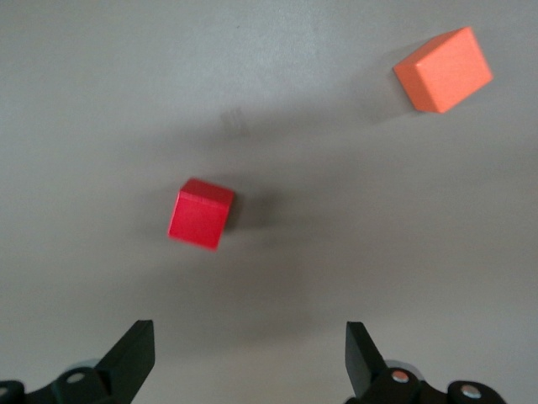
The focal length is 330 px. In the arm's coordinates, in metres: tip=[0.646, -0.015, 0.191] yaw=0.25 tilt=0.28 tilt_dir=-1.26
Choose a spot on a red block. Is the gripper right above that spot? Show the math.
Red block: pixel (202, 212)
Spot straight below the gripper: (257, 198)
Gap right in the image ≈ -0.049 m
Gap up in the image ≈ 0.007 m, after correcting for the viewing angle (in raw pixels, the point is below the landing spot)
Image right, in the arm's axes = (cos(yaw), sin(yaw)) = (cos(0.25), sin(0.25)) = (0.969, 0.247)
Image up, in the arm's axes = (-sin(yaw), cos(yaw)) = (-0.247, 0.969)
Move = gap right · image right + gap up · image up = -0.049 · (0.969, 0.247) + 0.007 · (-0.247, 0.969) = (-0.049, -0.005) m
Target = tip + move = (0.646, -0.015) + (-0.049, -0.005) = (0.597, -0.020) m
Distance to move = √((-0.049)² + (-0.005)²) = 0.049 m
Lined up (within 0.02 m)? 0.049 ≥ 0.02, so no
